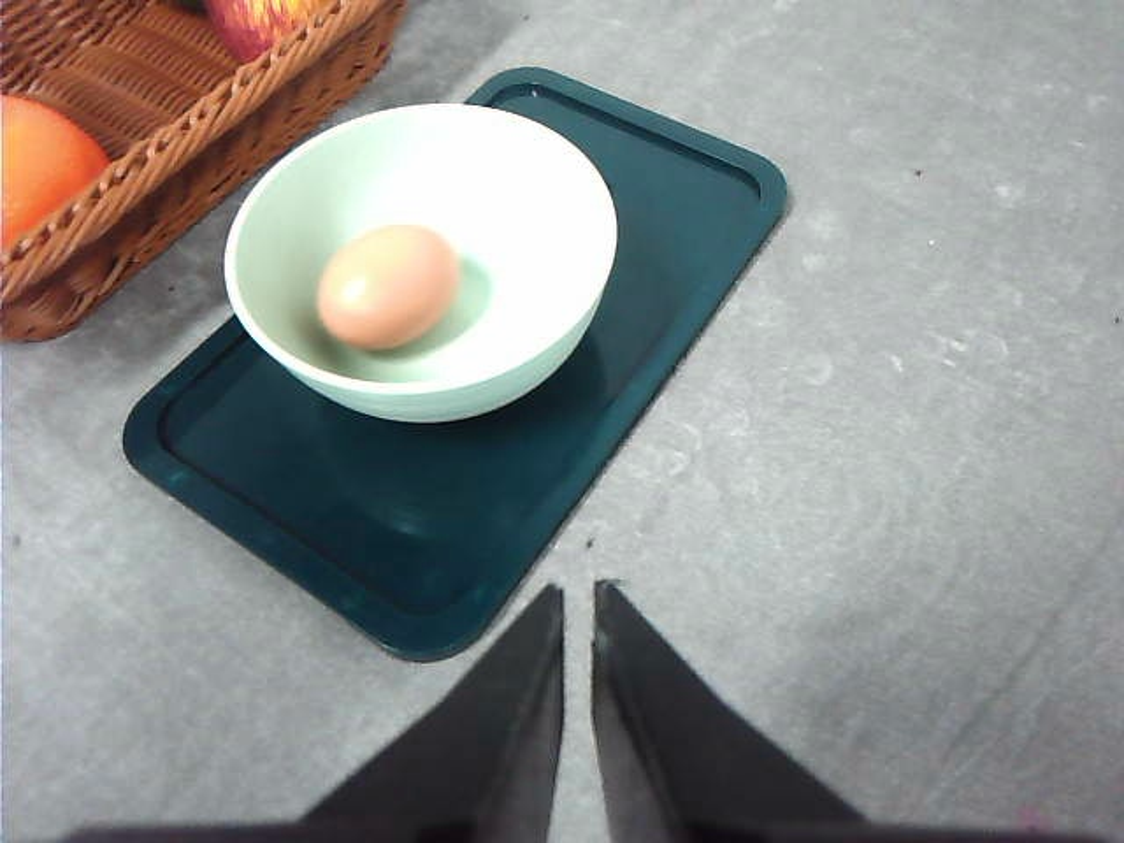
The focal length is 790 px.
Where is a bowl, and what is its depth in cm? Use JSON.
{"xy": [494, 180], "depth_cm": 31.4}
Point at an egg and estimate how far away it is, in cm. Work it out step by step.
Location: (389, 285)
Edges: (321, 320), (455, 254)
Size in the image = sqrt((455 - 321)^2 + (320 - 254)^2) = 149 px
Real size ≈ 5.5 cm
Depth = focal length * real size / size in the image = 790 * 5.5 / 149 = 29.2 cm
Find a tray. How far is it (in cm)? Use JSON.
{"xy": [411, 525], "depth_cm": 28.3}
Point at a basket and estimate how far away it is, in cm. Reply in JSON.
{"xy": [188, 122], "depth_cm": 30.3}
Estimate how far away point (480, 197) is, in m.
0.319
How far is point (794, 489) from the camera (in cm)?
29.1
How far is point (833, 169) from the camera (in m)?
0.375
